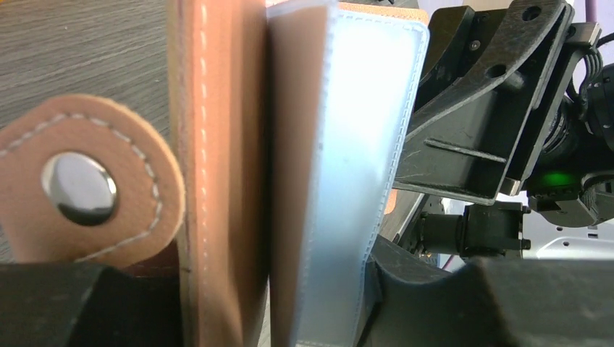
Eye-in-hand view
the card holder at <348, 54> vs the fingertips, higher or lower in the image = higher
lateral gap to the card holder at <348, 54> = 0.01 metres right
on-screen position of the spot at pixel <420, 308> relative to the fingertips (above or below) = below
